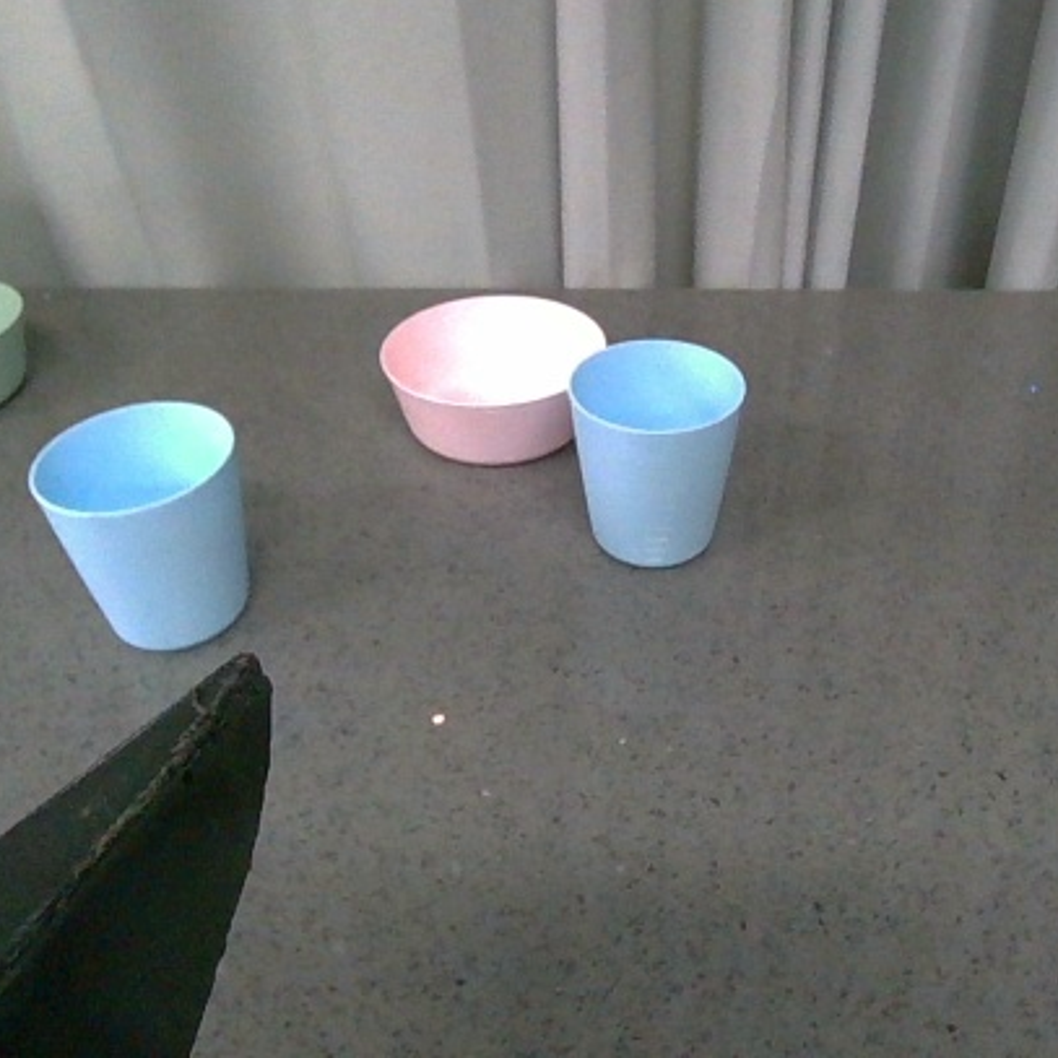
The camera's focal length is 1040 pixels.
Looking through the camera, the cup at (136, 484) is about 43.7 centimeters away.
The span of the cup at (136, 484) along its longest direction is 10.2 centimeters.
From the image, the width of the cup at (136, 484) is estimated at 7.1 centimeters.
